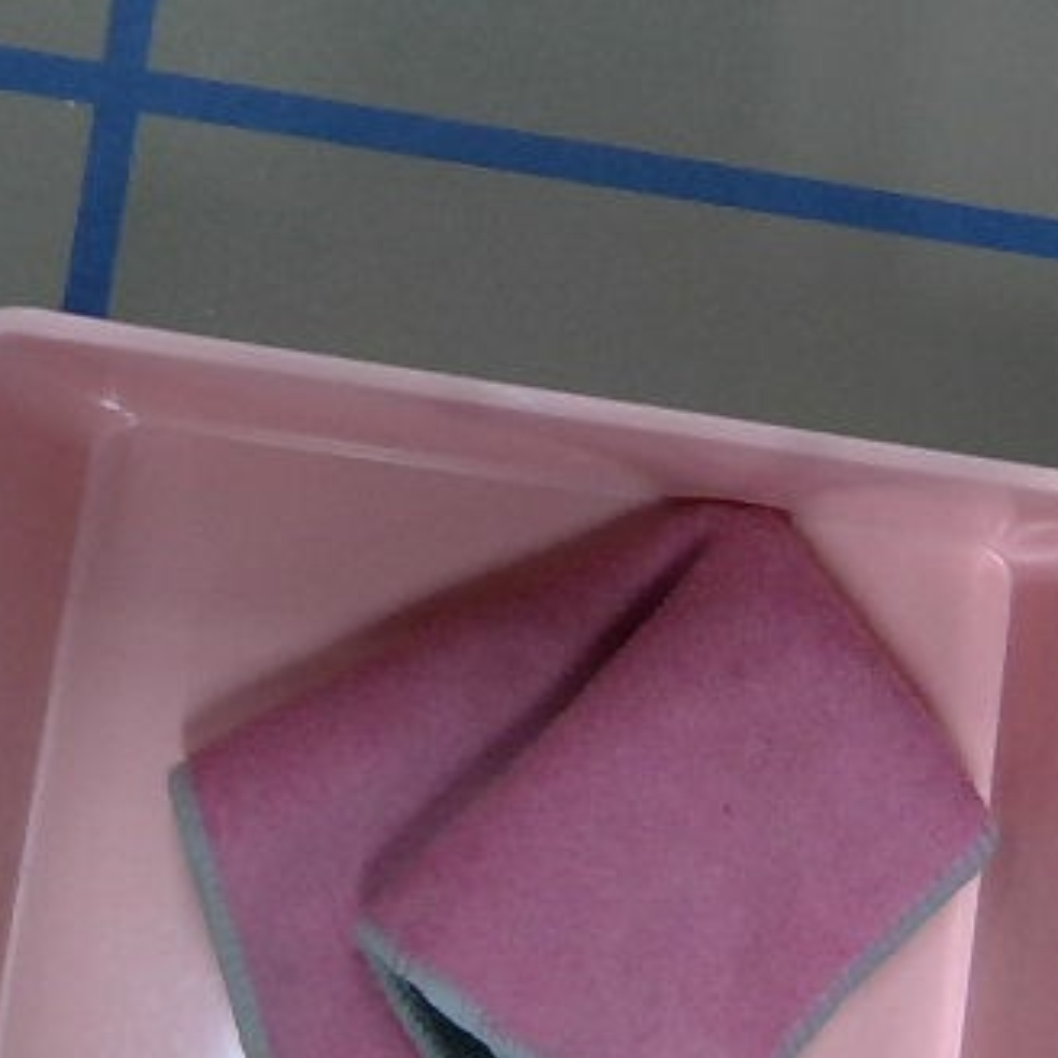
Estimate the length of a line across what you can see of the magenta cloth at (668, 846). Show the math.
Physical size ≈ 16.8 cm
Edges: (244, 1028), (937, 731)
Size in pixels = sqrt((937 - 244)^2 + (1028 - 731)^2) = 754 px
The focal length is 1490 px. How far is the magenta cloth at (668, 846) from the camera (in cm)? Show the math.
Depth = focal length * physical size / size in pixels = 1490 * 16.8 / 754 = 33.2 cm
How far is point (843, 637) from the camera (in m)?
0.338
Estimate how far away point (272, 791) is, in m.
0.322
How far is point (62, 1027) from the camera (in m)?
0.328
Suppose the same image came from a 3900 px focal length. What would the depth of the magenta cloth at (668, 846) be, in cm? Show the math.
Depth = focal length * physical size / size in pixels = 3900 * 16.8 / 754 = 86.9 cm
